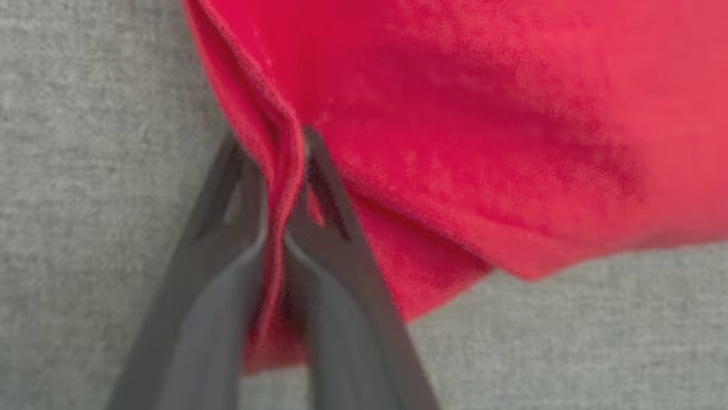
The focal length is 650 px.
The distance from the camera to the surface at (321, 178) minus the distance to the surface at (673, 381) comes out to -0.05 m.
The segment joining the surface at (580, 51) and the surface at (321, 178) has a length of 0.06 m.
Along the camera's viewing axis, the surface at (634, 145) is 0.12 m out.
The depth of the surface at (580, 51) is 0.12 m.
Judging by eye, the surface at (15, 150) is 0.09 m from the camera.
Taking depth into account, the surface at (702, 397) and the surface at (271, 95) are 0.11 m apart.
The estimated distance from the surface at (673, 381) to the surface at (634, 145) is 0.05 m.
